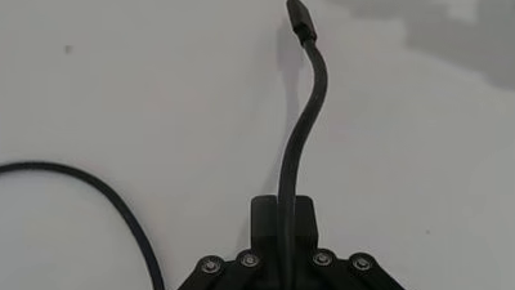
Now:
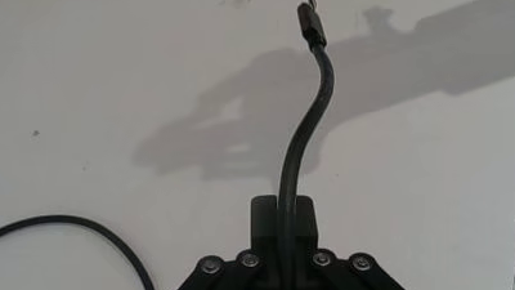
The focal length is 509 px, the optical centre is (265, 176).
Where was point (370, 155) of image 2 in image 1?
[498, 178]
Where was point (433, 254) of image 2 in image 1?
out of view
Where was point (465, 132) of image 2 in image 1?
out of view
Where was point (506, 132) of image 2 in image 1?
out of view
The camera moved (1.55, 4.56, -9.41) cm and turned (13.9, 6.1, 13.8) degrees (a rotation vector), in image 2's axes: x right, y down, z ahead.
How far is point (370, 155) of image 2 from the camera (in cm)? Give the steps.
Match in image 1: (498, 178)
Lens distortion: small
Without the rotation = (498, 178) rotated by (-13.9, -6.1, -13.8) degrees = (448, 251)
Parallax in y = 251 - 155 = 96 px
Pixels from centre = 251 - 176 = 75 px
Depth = (focal length × move down - pixels from centre × move ahead) / parallax = (509 × 4.56 - 75 × (-9.41)) / 96 = (2321.04 - (-705.75)) / 96 = 3026.79 / 96 = 31.5 cm
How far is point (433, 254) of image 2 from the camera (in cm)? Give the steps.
Match in image 1: out of view, so can't triangulate
Depth by eye ≈ 26.9 cm
